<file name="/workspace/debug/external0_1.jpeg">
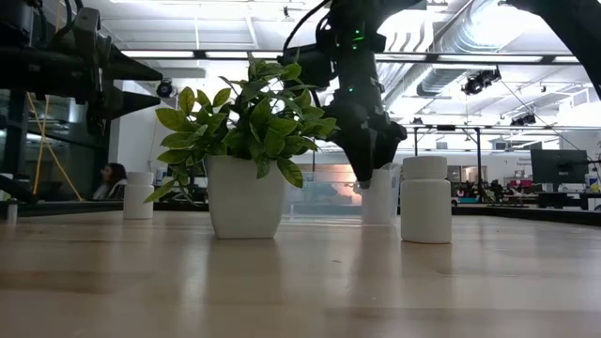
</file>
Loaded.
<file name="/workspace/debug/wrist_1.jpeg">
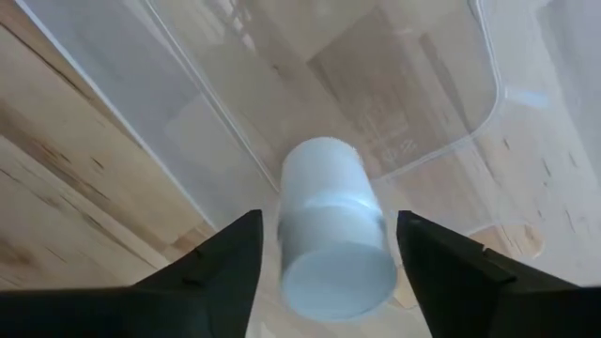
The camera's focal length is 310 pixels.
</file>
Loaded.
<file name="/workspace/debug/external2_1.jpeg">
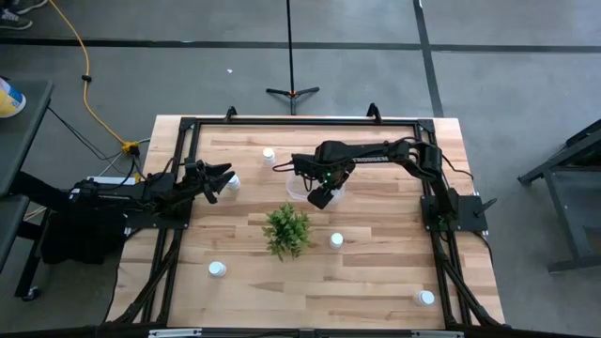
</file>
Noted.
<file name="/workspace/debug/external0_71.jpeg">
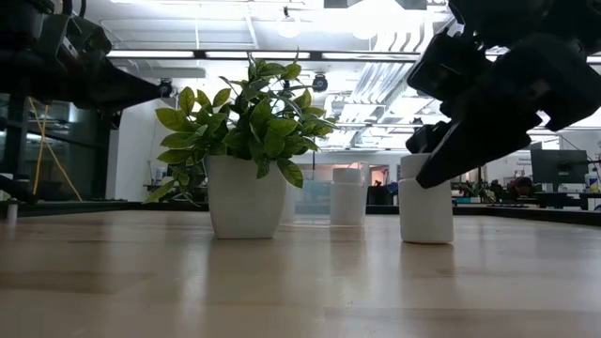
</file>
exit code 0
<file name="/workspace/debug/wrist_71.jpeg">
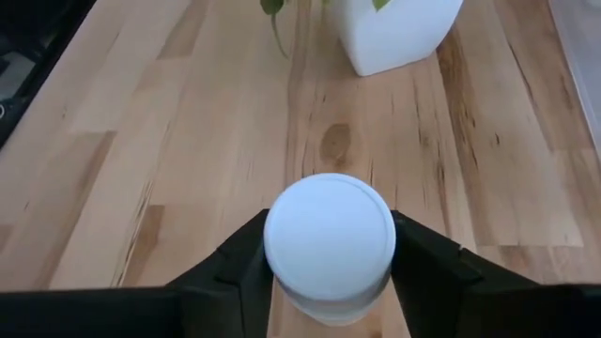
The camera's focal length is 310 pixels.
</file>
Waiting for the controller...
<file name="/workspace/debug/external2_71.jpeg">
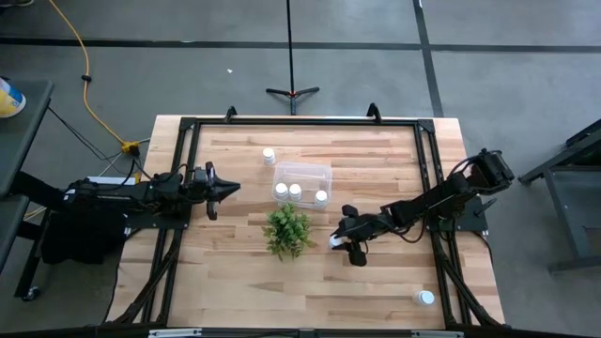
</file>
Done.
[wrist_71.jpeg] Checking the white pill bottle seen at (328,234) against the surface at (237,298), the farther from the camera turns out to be the white pill bottle seen at (328,234).
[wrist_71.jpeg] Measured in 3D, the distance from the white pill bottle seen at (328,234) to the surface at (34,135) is twenty-eight centimetres.
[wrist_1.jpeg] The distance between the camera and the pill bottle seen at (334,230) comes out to nine centimetres.
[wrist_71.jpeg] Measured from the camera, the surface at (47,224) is nineteen centimetres away.
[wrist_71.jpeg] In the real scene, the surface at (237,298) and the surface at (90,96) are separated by twenty-seven centimetres, point to point.
